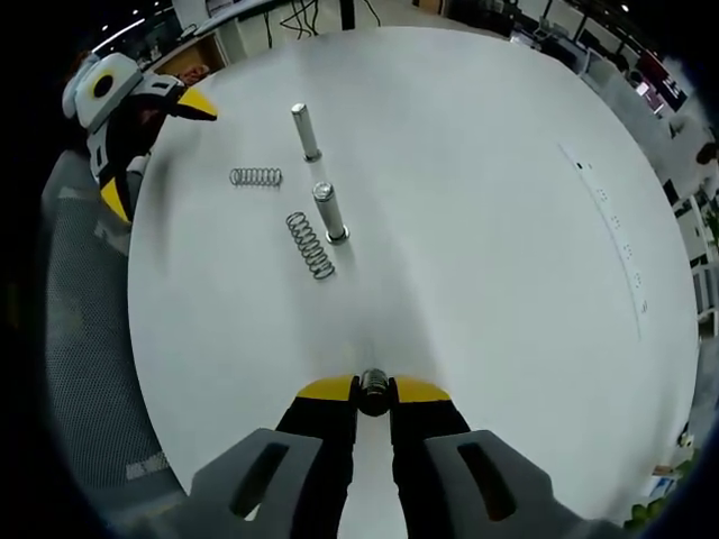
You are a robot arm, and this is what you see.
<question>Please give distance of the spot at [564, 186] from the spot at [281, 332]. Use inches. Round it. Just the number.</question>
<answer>13</answer>
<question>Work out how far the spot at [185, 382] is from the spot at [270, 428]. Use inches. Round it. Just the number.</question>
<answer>3</answer>
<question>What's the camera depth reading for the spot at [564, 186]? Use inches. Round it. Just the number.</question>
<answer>7</answer>
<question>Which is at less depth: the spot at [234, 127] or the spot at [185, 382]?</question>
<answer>spot at [185, 382]</answer>
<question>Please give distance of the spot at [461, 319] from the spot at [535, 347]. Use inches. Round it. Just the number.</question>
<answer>3</answer>
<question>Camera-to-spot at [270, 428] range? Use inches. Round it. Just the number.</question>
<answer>5</answer>
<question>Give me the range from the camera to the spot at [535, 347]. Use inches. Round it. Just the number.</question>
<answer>6</answer>
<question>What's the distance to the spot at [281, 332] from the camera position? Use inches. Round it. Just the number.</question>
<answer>6</answer>
